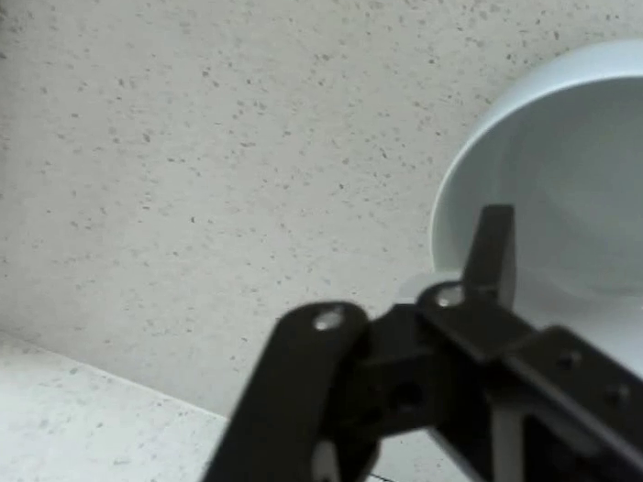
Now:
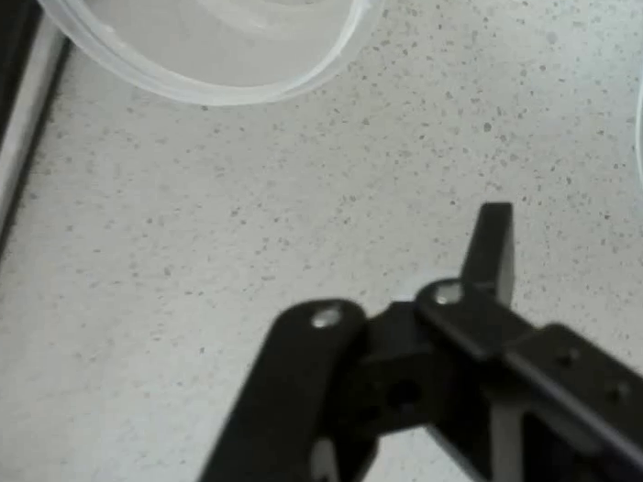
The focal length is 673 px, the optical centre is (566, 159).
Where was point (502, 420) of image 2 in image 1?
on the gripper
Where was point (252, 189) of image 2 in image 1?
[220, 47]
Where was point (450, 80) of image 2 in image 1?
out of view
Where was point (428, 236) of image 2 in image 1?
[409, 100]
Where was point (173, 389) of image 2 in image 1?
[170, 259]
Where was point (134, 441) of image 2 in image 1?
[140, 309]
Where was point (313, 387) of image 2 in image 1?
on the gripper
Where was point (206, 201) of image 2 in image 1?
[175, 60]
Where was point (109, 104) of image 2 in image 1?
out of view
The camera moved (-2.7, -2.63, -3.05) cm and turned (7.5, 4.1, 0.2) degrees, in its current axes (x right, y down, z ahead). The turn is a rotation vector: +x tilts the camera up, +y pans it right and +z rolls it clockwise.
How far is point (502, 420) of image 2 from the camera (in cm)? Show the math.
In image 1: it moves with the camera, so can't triangulate
Depth ~ 9.6 cm
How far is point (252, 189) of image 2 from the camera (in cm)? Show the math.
In image 1: (220, 47)
Lens distortion: small
Corrected for the turn = (220, 47) rotated by (-7.5, -4.1, -0.2) degrees = (162, 135)
Parallax in x = 162 - 252 = -90 px
Pixels from centre = 162 - 566 = -404 px
Depth = (focal length * move right - pixels from centre * move ahead) / parallax = (673 * (-2.7) - (-404) * (-3.05)) / (-90) = (-1817.1 - 1232.2) / (-90) = -3049.3 / (-90) = 33.9 cm
